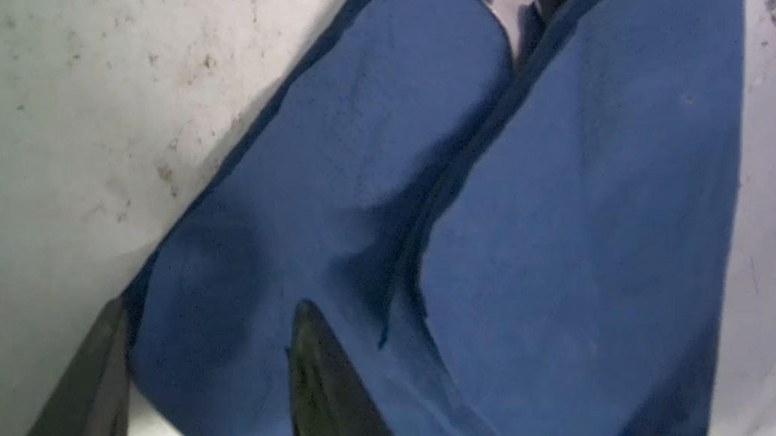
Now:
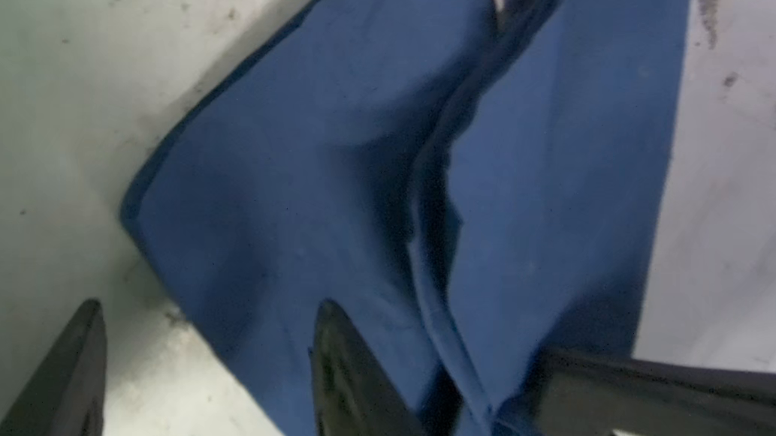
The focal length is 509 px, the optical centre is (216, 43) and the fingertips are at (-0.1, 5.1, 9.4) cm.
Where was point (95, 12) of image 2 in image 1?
[53, 73]
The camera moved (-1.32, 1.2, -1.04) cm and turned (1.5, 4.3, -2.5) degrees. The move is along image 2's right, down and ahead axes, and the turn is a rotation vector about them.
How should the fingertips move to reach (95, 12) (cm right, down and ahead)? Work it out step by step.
Same point in image 1: (53, 73)
Lens distortion: small
With the camera's turn undone = (53, 73) rotated by (-1.5, -4.3, 2.5) degrees = (8, 79)
Shift in x = 8 − 95 = -87 px
Pixels from centre = 8 − 216 = -208 px
Depth = (focal length × move right − pixels from centre × move ahead) / shift = (509 × (-1.32) − (-208) × (-1.04)) / (-87) = (-671.88 − 216.32) / (-87) = -888.2 / (-87) = 10.2 cm
Right of the camera = (x − centre x) × depth / focal length = (95 − 216) × 10.2 / 509 = -2.4 cm
Down from the camera = (y − centre y) × depth / focal length = (12 − 43) × 10.2 / 509 = -0.6 cm
Offset = (right, down, depth) − fingertips = (-2.4, -0.6, 10.2) − (-0.1, 5.1, 9.4) = (-2.3, -5.7, 0.8) cm
If I closed now, would that point be between the fingertips? no
